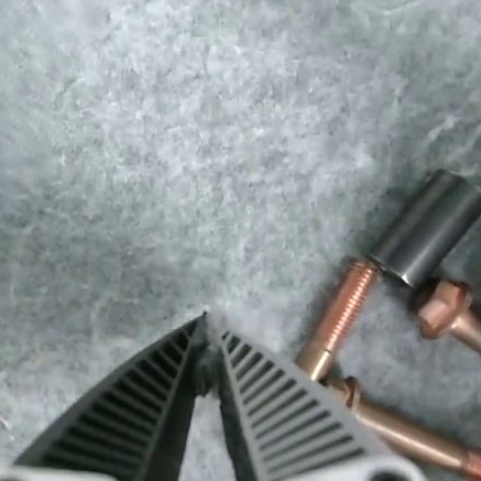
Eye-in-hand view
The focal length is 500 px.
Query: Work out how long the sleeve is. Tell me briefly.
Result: Roughly 1.3 inches at its longest.
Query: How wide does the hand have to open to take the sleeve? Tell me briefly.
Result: That'd be about 0.7 inches.
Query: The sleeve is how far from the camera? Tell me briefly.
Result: About 5.6 inches from the camera.
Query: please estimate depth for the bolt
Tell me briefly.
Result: The depth is 5.9 inches.
